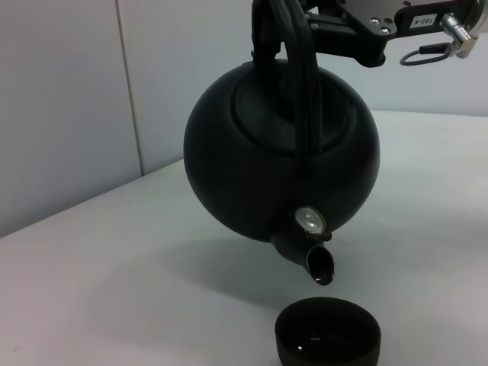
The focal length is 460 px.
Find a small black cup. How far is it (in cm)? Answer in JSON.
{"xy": [328, 332], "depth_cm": 24.0}
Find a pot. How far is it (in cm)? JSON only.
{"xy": [283, 161], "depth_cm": 23.4}
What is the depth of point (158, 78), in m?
0.553
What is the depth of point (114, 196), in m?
0.499
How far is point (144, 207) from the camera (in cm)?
46.3
